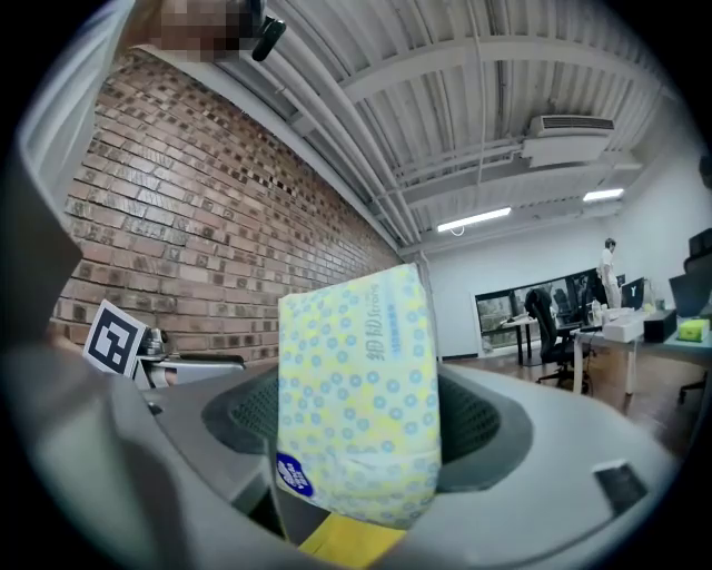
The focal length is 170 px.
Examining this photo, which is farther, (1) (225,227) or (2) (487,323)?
(2) (487,323)

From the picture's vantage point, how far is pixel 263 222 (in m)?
0.808

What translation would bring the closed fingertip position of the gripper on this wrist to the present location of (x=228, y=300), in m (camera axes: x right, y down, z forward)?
(-0.523, 0.024, 0.486)

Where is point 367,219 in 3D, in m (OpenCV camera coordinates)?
(0.152, -0.866, 2.267)

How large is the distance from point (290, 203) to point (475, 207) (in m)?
3.314

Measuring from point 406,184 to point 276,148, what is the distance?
1.986m

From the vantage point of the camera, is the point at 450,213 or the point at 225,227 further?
the point at 450,213

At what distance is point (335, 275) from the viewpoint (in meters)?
1.327

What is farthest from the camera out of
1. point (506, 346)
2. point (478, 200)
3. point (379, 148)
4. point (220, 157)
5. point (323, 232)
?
point (506, 346)

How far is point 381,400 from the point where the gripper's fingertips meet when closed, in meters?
0.045

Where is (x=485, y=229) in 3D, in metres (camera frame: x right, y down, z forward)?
(2.666, -1.070, 2.893)

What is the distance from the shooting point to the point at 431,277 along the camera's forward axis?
3.795m

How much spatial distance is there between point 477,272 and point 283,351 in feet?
13.919

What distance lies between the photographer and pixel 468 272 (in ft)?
11.140

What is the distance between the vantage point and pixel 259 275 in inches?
29.46

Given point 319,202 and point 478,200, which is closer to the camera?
point 319,202

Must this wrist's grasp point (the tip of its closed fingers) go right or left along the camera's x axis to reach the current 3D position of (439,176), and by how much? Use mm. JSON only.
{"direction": "right", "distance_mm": 1235}

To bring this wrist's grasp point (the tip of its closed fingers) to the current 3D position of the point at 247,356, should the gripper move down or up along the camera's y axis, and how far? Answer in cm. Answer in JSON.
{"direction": "down", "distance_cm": 27.0}

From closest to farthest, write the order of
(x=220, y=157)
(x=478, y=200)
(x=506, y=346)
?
(x=220, y=157)
(x=478, y=200)
(x=506, y=346)

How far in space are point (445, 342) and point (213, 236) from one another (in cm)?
416.8

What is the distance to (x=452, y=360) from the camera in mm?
3262

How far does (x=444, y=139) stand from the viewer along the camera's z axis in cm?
155.0

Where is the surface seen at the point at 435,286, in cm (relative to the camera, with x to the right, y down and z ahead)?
(184.5, 12.1, 371.7)

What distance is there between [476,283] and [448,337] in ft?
4.525

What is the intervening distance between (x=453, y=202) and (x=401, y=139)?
63.95 inches

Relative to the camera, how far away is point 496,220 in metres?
2.773

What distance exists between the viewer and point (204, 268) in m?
0.521
